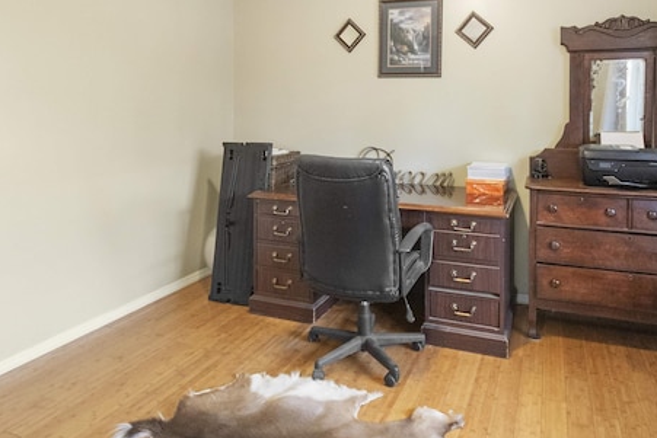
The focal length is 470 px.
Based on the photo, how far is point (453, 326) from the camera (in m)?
2.58

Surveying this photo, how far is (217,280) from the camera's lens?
3426 mm

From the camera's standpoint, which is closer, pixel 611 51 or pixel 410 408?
pixel 410 408

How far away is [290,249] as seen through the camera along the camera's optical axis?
120 inches

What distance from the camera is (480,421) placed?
1941mm

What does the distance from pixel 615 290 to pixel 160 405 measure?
228 cm

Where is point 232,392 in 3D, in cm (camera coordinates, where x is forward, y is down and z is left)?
(223, 77, 42)

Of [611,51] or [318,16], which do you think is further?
[318,16]

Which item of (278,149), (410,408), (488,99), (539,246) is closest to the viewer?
(410,408)

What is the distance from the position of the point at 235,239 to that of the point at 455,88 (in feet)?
6.07

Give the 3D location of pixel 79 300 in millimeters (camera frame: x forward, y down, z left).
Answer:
(2957, 463, 1420)

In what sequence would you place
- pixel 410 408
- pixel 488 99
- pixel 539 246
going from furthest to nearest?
pixel 488 99 → pixel 539 246 → pixel 410 408

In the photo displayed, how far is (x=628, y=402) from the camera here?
200 cm

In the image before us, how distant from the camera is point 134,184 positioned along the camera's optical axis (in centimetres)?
323

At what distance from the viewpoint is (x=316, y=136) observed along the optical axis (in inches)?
145

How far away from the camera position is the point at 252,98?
3.90 metres

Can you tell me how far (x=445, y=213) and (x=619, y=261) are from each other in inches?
37.5

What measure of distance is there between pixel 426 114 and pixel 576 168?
106 cm

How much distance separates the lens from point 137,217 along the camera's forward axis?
328cm

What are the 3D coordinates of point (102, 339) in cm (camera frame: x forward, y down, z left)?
(289, 68, 126)

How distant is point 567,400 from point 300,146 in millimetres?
2541

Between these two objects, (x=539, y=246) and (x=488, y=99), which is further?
(x=488, y=99)

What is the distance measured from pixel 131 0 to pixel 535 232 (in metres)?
2.83
